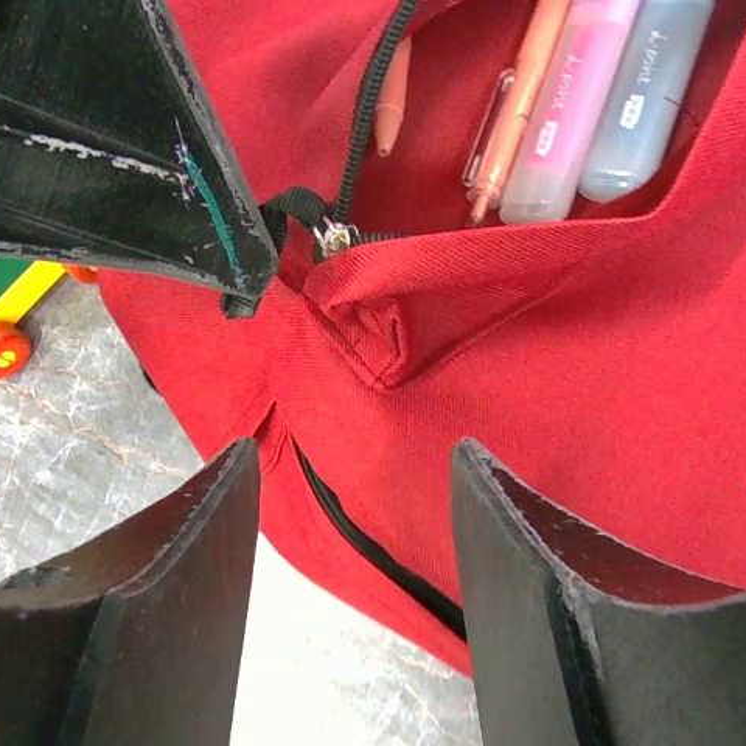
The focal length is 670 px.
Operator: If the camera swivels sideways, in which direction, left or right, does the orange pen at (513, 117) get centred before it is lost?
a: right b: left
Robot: a
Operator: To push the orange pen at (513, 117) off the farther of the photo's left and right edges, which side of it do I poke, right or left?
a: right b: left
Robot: a
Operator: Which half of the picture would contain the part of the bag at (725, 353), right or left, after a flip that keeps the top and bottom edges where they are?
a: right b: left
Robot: b
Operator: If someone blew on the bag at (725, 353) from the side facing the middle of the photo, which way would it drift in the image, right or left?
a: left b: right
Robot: b
